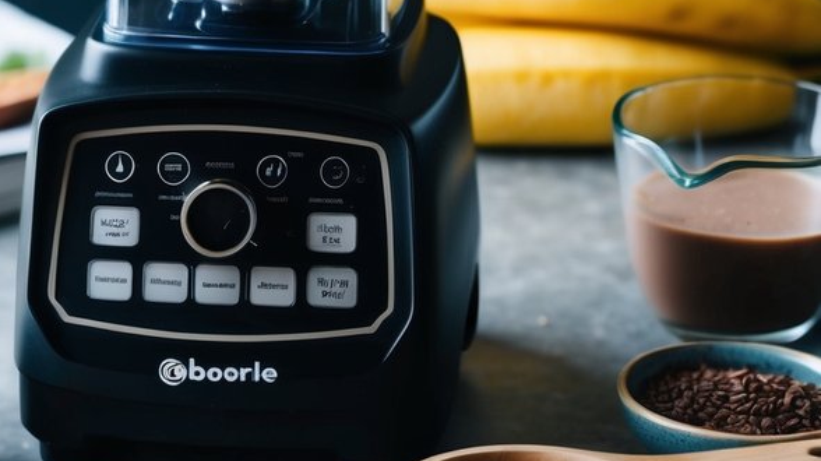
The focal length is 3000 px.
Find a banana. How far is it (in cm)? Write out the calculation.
Position in the image: (577, 80)
Endpoints: (468, 90), (790, 73)
Span in the image = √((790 - 468)² + (90 - 73)²) = 322 px
Actual span ≈ 14.2 cm
Distance from the camera = focal length · actual span / span in the image = 3000 · 14.2 / 322 = 132.3 cm
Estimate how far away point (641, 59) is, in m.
1.32
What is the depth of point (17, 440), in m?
1.07
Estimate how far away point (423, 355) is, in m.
1.03
